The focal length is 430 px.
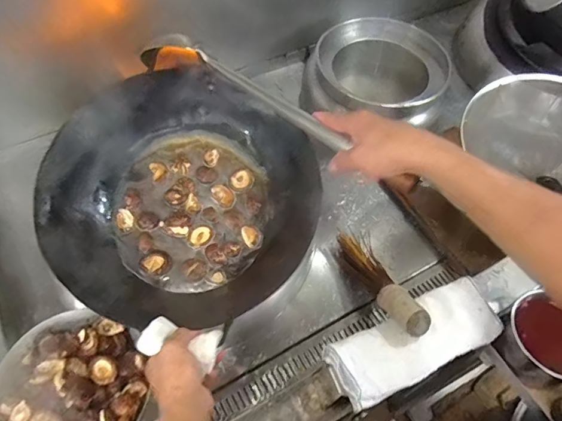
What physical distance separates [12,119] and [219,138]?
58.0 centimetres

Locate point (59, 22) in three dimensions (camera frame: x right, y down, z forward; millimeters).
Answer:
(-527, -447, 1017)

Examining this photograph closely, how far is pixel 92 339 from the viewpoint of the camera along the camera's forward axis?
69.0 centimetres

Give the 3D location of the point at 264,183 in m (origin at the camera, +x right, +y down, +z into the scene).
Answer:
(-0.030, -0.050, 0.789)

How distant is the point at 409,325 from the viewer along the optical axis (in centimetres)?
71.9

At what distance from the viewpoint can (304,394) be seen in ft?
2.288

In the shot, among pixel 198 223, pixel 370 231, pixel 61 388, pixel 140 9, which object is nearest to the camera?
pixel 61 388

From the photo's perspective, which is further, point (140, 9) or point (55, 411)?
point (140, 9)

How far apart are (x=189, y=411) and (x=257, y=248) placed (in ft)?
1.004

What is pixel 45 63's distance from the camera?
102.8 centimetres

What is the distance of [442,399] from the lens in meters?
1.346

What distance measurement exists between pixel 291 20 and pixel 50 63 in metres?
0.690

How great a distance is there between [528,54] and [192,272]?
41.54 inches

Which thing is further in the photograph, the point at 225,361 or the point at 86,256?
the point at 225,361

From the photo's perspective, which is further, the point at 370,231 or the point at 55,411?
the point at 370,231

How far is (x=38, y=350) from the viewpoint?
68.0 centimetres

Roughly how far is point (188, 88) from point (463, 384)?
121.3 centimetres

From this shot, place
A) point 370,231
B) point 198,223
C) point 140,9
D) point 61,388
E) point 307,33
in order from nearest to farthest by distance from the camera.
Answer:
point 61,388 → point 198,223 → point 370,231 → point 140,9 → point 307,33

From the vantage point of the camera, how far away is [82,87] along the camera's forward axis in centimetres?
108.7

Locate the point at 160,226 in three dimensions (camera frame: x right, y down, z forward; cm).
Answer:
(-20.8, 2.7, 73.8)

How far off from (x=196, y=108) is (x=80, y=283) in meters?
0.374

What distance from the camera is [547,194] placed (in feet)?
1.407

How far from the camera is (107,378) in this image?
0.666m
